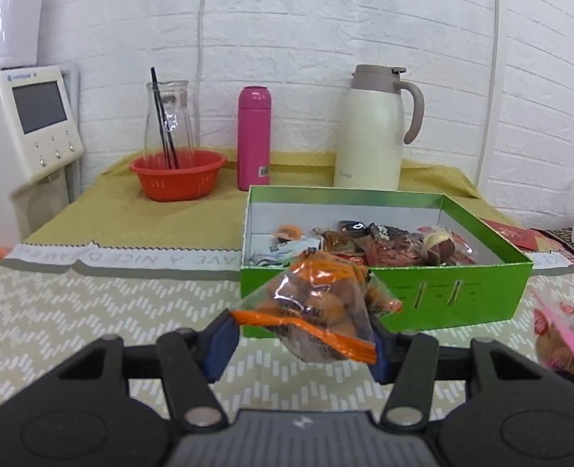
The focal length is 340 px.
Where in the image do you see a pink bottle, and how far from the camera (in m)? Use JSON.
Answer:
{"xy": [255, 138], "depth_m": 0.621}

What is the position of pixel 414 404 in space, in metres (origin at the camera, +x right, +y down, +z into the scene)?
(0.026, 0.036, 0.062)

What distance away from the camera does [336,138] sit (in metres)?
0.71

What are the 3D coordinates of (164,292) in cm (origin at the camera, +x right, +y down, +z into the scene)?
(-12.6, 6.0, 33.3)

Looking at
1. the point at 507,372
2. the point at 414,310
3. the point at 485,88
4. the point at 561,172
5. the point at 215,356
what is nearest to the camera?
the point at 507,372

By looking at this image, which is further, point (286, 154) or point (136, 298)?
point (286, 154)

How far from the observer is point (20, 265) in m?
0.35

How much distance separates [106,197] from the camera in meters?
0.58

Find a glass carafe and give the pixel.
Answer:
[166, 115]

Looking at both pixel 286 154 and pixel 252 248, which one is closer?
pixel 252 248

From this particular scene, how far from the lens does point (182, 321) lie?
0.29 metres

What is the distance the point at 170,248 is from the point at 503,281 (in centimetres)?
38.3

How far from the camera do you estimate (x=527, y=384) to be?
5.8cm

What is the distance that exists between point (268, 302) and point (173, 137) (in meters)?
0.53

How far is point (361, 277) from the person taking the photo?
0.14 meters

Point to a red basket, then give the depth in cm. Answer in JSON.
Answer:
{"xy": [178, 175], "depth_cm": 54.7}

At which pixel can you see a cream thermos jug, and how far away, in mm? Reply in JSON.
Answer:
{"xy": [371, 130], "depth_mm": 594}

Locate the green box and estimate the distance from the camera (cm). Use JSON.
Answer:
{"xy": [456, 295], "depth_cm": 27.6}

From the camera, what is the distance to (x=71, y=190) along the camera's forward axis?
0.71m

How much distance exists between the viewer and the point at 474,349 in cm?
8.2

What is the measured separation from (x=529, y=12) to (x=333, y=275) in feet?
3.08

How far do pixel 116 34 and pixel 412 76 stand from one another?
659mm
